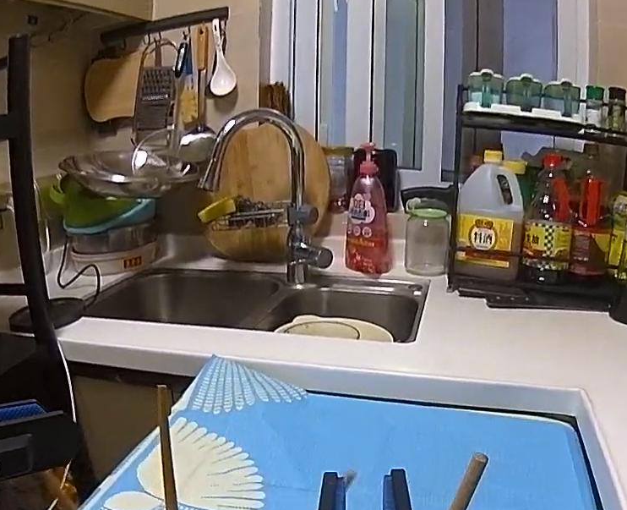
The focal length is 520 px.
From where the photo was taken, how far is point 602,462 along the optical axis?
1.432ft

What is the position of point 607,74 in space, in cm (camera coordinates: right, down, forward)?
(63.8, -44.4, 99.3)

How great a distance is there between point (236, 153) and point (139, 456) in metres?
0.767

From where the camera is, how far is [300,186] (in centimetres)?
108.6

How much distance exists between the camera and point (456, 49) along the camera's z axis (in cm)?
116.4

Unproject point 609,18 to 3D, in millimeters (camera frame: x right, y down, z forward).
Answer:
(640, -580, 959)

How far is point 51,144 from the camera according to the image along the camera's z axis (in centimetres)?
122.4

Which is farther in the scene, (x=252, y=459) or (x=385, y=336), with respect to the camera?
(x=385, y=336)

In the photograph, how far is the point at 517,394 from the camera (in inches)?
23.66

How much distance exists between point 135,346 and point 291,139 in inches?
20.65

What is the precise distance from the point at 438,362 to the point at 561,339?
0.239 metres

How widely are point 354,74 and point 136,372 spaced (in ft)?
2.902

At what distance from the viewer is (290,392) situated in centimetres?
65.3

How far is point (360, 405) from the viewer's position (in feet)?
2.071

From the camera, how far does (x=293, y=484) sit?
492 mm

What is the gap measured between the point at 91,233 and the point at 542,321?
98.1 cm

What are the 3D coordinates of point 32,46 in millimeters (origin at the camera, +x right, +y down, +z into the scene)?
(-695, -552, 1086)

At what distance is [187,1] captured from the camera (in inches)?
47.71

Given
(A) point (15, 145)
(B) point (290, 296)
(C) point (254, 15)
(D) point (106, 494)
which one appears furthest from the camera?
(C) point (254, 15)

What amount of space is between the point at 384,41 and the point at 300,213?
507 mm

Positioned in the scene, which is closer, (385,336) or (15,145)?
(15,145)

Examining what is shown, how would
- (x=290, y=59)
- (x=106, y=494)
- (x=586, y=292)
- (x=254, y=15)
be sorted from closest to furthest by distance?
1. (x=106, y=494)
2. (x=586, y=292)
3. (x=254, y=15)
4. (x=290, y=59)
